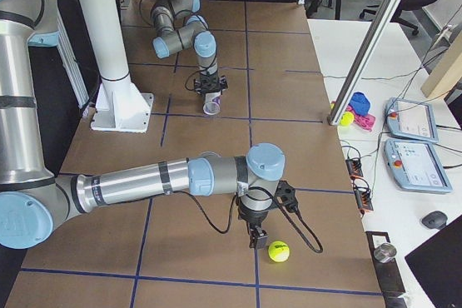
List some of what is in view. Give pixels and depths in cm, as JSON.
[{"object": "black computer mouse", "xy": [436, 220], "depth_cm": 122.9}, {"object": "black computer monitor", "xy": [436, 264], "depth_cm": 89.1}, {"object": "blue cloth", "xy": [360, 103], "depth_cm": 164.7}, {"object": "silver metal cup", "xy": [385, 252], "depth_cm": 108.3}, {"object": "aluminium frame post", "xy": [359, 71], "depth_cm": 120.1}, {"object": "pink cloth", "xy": [368, 121], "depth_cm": 158.0}]
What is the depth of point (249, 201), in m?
0.690
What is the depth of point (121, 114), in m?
1.401
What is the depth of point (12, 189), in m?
0.562
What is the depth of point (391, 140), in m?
1.491
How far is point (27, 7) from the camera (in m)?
0.548
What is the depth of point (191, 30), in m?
1.172
